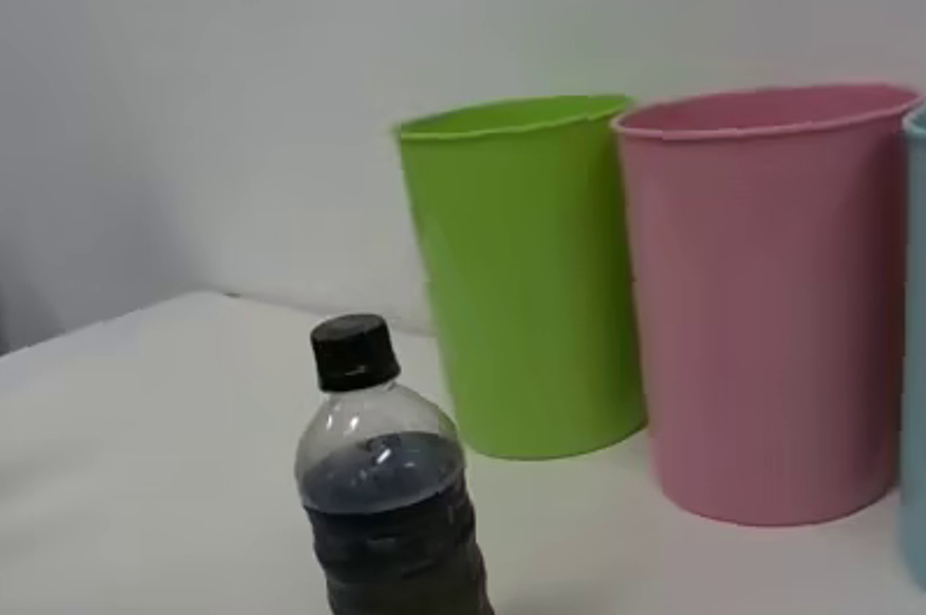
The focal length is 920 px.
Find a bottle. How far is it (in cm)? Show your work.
Position in the image: (404, 536)
Edges: (314, 546), (472, 507)
Span in the image = sqrt((472 - 314)^2 + (546 - 507)^2) = 163 px
Real span ≈ 6.6 cm
Distance from the camera = focal length * real span / span in the image = 920 * 6.6 / 163 = 37.3 cm
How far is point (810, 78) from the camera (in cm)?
56.0
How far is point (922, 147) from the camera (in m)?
0.38
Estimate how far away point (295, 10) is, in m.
0.82
